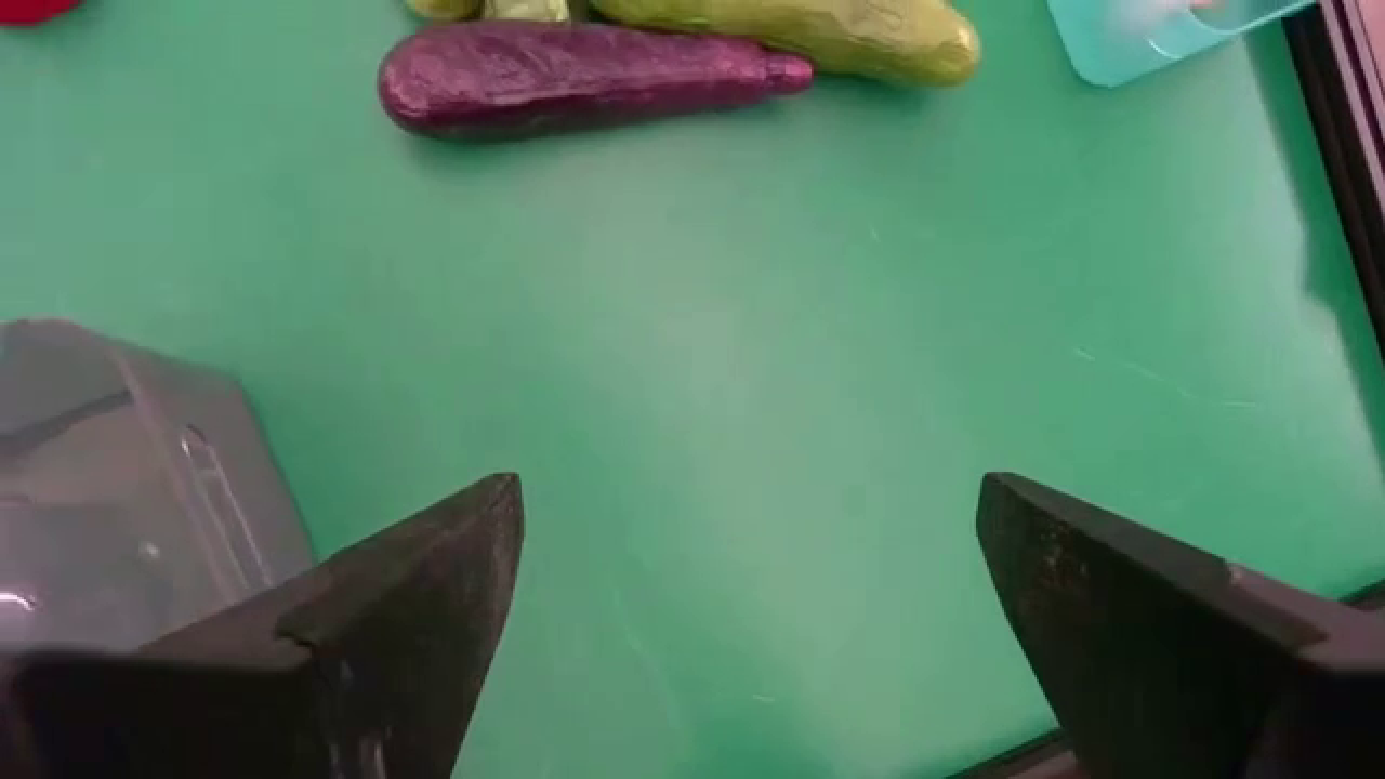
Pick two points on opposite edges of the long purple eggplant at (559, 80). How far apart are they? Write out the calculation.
Actual size ≈ 16.4 cm
Edges: (379, 80), (810, 80)
Apparent size = 810 - 379 = 431 px
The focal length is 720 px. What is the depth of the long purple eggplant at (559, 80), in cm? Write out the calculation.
Depth = focal length * actual size / apparent size = 720 * 16.4 / 431 = 27.4 cm
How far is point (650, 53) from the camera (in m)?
0.278
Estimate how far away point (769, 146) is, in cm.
31.3
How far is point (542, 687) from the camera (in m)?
0.289
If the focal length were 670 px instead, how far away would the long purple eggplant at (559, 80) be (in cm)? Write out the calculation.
Depth = focal length * actual size / apparent size = 670 * 16.4 / 431 = 25.5 cm
